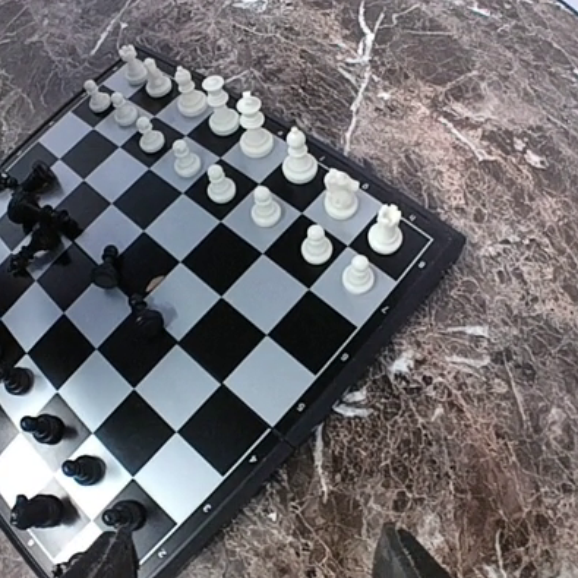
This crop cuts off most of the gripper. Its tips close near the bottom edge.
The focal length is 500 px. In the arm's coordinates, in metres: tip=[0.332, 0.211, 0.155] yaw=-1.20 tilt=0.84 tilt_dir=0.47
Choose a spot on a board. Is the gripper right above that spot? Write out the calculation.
Board: pixel (193, 411)
Spot straight below the gripper: (290, 524)
Gap right in the image ≈ -0.044 m
Gap up in the image ≈ 0.055 m
Image right, in the arm's axes = (cos(yaw), sin(yaw)) = (cos(-1.20), sin(-1.20)) = (0.362, -0.932)
Image up, in the arm's axes = (-sin(yaw), cos(yaw)) = (0.932, 0.362)
Move = gap right · image right + gap up · image up = -0.044 · (0.362, -0.932) + 0.055 · (0.932, 0.362) = (0.035, 0.061) m
Target = tip + move = (0.332, 0.211) + (0.035, 0.061) = (0.367, 0.272) m
Length of the move = √(0.035² + 0.061²) = 0.070 m
Lined up (within 0.02 m)? 0.070 ≥ 0.02, so no
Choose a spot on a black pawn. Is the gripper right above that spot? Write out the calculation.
Black pawn: pixel (85, 470)
Spot straight below the gripper: (290, 524)
Gap right in the image ≈ -0.097 m
Gap up in the image ≈ 0.024 m
Image right, in the arm's axes = (cos(yaw), sin(yaw)) = (cos(-1.20), sin(-1.20)) = (0.362, -0.932)
Image up, in the arm's axes = (-sin(yaw), cos(yaw)) = (0.932, 0.362)
Move = gap right · image right + gap up · image up = -0.097 · (0.362, -0.932) + 0.024 · (0.932, 0.362) = (-0.013, 0.099) m
Target = tip + move = (0.332, 0.211) + (-0.013, 0.099) = (0.319, 0.310) m
Length of the move = √((-0.013)² + 0.099²) = 0.100 m
Lined up (within 0.02 m)? 0.100 ≥ 0.02, so no
